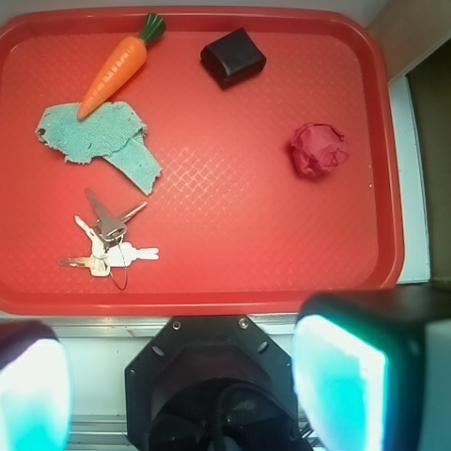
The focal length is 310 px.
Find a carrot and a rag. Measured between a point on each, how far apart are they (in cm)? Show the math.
Carrot: pixel (117, 69), depth ≈ 28.8 cm
Rag: pixel (100, 138), depth ≈ 29.2 cm
Gap across the image ≈ 6.8 cm
Depth gap = 29.2 - 28.8 = 0.4 cm
Distance = √(gap across the image² + depth gap²) = √(6.8² + 0.4²) = 6.8 cm
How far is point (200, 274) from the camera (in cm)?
29.1
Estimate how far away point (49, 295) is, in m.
0.28
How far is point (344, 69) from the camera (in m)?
0.31
